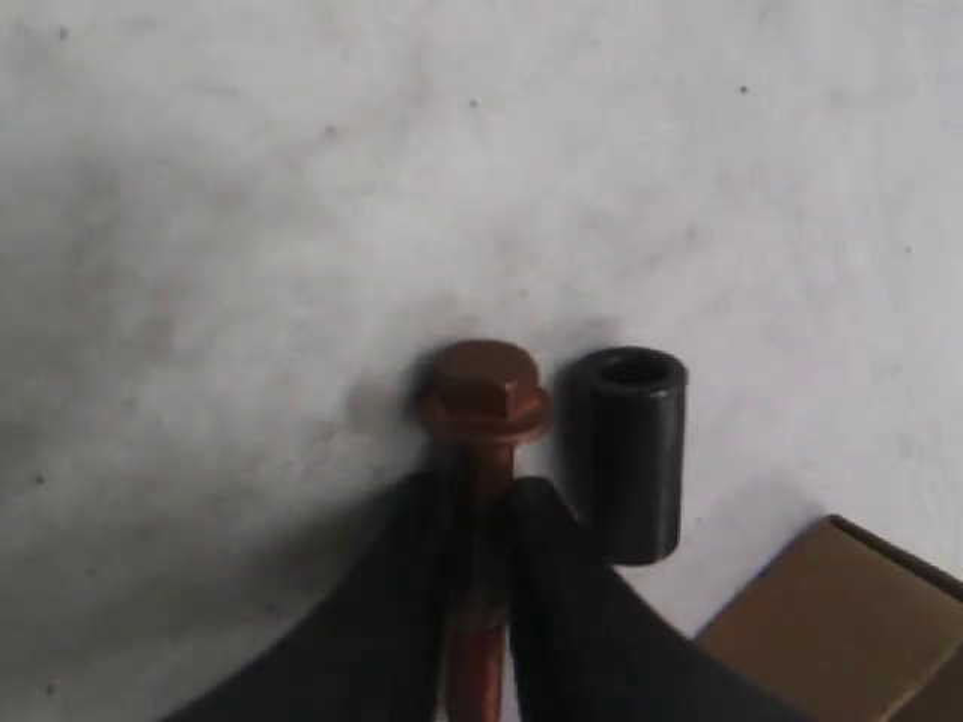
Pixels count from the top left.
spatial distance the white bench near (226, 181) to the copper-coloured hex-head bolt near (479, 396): 4.2 centimeters.
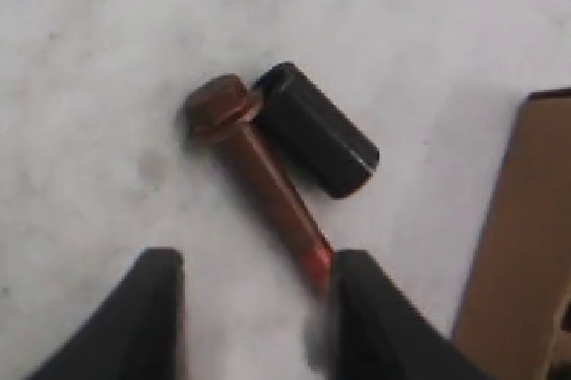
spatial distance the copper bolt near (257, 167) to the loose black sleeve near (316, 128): 1.7 centimeters.
